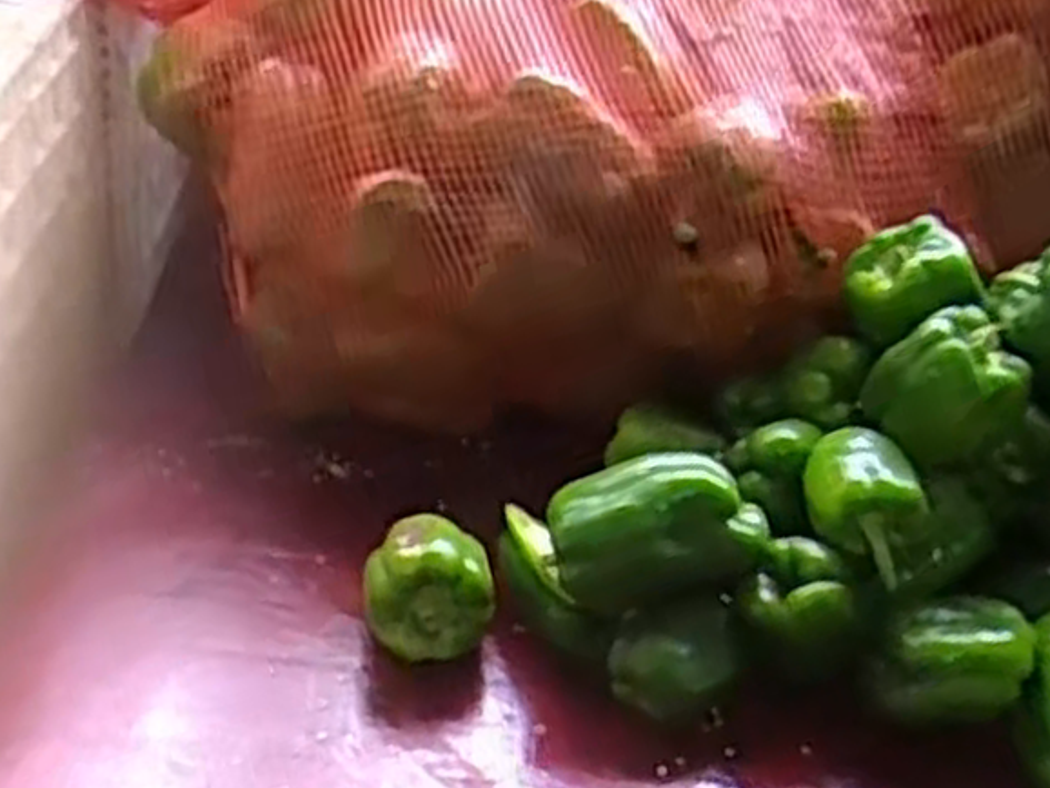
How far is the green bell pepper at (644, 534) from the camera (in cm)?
71.2
